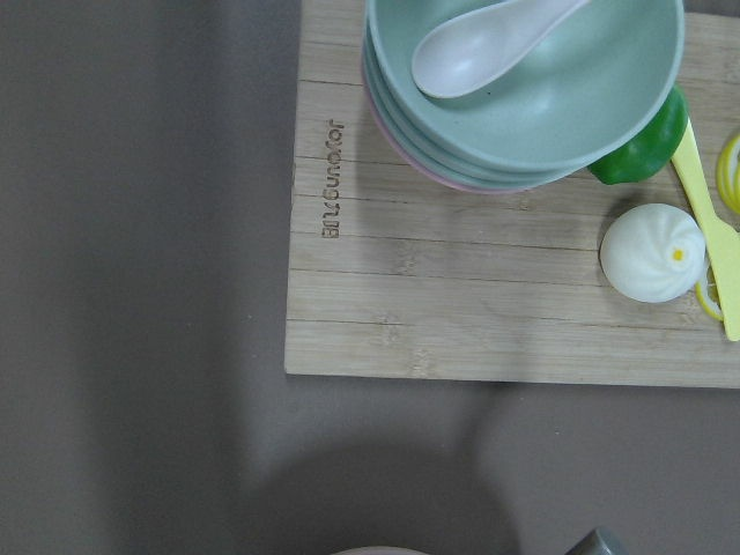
the spot at (x=519, y=507) observed depth ... 359 mm
the spot at (x=325, y=438) camera distance ... 345 mm
measured depth of the spot at (x=501, y=190) ... 256 mm
range to the spot at (x=348, y=74) ... 316 mm
